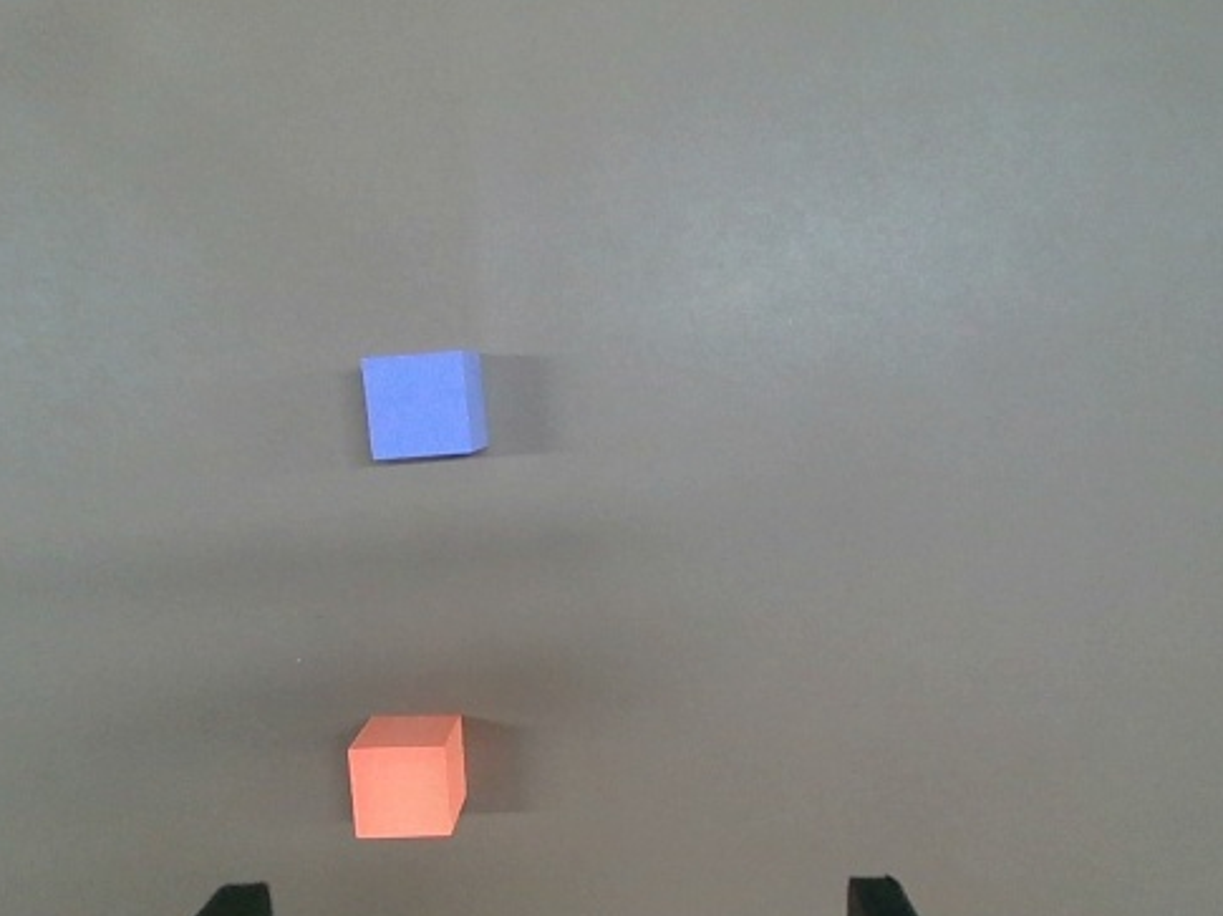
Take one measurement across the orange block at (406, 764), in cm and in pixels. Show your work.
True span ≈ 7.6 cm
Edge pixels: (405, 716), (409, 835)
Span in pixels = √((409 − 405)² + (835 − 716)²) = 119 px
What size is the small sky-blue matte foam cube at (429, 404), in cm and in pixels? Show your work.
True span ≈ 6.6 cm
Edge pixels: (368, 409), (481, 401)
Span in pixels = √((481 − 368)² + (409 − 401)²) = 113 px
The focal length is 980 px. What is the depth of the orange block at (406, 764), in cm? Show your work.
Depth = focal length × true span / span in pixels = 980 × 7.6 / 119 = 62.6 cm
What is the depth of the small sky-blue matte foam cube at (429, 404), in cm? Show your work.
Depth = focal length × true span / span in pixels = 980 × 6.6 / 113 = 57.2 cm
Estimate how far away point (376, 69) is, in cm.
59.1
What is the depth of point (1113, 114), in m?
0.583
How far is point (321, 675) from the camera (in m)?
0.661
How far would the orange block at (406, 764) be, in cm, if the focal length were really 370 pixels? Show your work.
Depth = focal length × true span / span in pixels = 370 × 7.6 / 119 = 23.6 cm
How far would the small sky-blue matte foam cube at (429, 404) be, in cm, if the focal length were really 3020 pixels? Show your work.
Depth = focal length × true span / span in pixels = 3020 × 6.6 / 113 = 176.4 cm
